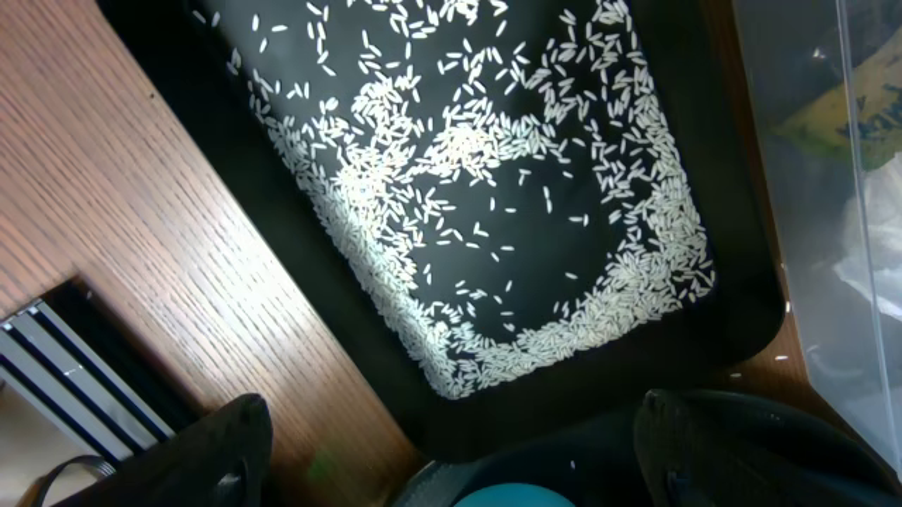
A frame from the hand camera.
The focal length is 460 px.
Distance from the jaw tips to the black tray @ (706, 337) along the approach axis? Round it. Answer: 12cm
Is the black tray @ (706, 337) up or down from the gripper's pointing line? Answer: down
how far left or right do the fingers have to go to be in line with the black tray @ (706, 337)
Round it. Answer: right: 13cm
